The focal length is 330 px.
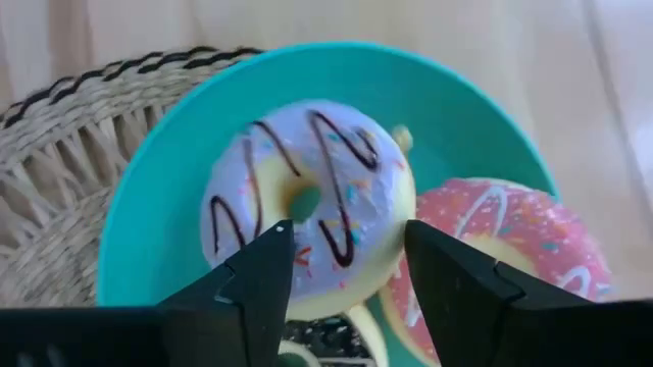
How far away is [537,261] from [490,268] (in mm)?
67

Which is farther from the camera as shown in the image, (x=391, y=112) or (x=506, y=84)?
(x=506, y=84)

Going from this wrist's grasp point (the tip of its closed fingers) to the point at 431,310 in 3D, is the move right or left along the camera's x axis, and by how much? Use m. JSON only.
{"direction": "right", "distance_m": 0.019}

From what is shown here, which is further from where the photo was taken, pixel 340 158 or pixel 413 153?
pixel 413 153

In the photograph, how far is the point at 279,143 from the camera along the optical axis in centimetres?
12.2

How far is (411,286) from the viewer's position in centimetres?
12.5

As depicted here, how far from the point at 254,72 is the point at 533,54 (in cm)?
15.6

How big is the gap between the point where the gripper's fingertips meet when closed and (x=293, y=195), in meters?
0.031

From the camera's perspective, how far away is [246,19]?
182mm

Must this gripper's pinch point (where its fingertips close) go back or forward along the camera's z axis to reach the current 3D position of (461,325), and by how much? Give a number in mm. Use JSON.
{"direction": "back", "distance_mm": 34}

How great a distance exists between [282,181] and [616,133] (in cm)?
19.2

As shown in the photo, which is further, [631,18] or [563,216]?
[631,18]

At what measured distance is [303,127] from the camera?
121 mm

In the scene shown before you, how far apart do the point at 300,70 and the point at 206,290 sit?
4.33 inches

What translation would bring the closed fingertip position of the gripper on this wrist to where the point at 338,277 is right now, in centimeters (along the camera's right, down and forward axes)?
(-0.6, 1.3, -0.3)

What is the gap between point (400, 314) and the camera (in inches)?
4.95

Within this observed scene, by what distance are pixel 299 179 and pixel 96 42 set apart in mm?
147

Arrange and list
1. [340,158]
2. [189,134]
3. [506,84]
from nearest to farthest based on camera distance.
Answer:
[340,158] → [189,134] → [506,84]

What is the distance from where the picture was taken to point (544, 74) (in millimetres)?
185

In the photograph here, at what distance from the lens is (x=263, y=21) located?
182mm

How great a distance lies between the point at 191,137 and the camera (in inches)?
5.99

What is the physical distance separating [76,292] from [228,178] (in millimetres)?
113

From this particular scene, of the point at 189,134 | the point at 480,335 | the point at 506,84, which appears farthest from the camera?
the point at 506,84

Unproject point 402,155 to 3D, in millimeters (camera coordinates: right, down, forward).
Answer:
(27, -9, 115)

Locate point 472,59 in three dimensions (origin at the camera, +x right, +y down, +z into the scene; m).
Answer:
(0.083, -0.068, 0.184)

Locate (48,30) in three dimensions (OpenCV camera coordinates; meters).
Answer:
(-0.149, -0.081, 0.177)

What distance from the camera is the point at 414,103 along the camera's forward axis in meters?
0.158
